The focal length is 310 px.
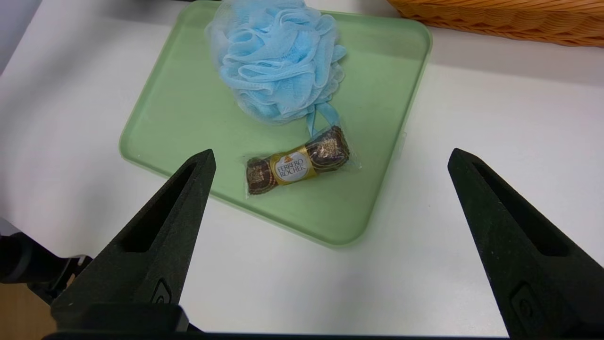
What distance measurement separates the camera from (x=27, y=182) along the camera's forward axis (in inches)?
20.23

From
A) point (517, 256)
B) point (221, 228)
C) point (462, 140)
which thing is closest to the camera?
point (517, 256)

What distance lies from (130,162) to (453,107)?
0.431 meters

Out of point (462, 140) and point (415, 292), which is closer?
point (415, 292)

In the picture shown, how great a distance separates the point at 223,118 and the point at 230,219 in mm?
136

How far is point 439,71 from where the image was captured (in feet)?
1.093

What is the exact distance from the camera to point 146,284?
0.065 m

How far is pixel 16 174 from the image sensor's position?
1.737ft

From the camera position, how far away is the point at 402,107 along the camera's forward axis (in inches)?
13.12

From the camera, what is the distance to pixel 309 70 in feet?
0.977

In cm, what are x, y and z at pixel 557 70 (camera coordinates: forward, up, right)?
(29.5, 9.9, 24.7)

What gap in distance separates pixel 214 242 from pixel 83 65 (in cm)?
44.1

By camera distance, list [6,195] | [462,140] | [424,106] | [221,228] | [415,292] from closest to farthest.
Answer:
[415,292] → [462,140] → [424,106] → [221,228] → [6,195]

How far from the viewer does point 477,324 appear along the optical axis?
10.33 inches

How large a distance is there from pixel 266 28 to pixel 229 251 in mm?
244

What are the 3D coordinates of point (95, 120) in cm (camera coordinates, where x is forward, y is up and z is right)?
(49.8, 8.4, -34.4)

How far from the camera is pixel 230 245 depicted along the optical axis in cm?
35.9

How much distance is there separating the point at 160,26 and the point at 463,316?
22.89 inches

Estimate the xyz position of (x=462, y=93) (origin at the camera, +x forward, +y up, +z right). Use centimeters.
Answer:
(31.9, 8.3, 16.6)

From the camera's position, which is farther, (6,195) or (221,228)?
(6,195)

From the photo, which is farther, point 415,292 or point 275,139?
point 275,139

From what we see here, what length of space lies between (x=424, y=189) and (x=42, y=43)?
768 millimetres

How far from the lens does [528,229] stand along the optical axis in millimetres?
80
